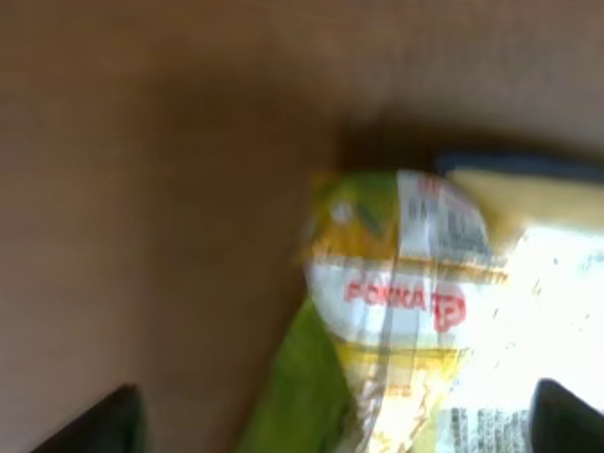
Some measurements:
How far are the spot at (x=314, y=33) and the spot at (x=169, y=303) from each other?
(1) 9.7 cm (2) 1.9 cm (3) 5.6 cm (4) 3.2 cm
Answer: 1
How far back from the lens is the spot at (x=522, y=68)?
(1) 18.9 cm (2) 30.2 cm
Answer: 1
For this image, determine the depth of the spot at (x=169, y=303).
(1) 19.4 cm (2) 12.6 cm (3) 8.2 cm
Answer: 1
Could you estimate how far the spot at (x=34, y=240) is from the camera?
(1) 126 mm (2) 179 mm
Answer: 2
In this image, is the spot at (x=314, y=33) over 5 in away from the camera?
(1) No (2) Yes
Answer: 2
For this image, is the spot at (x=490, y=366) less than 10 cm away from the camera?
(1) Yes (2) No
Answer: 2
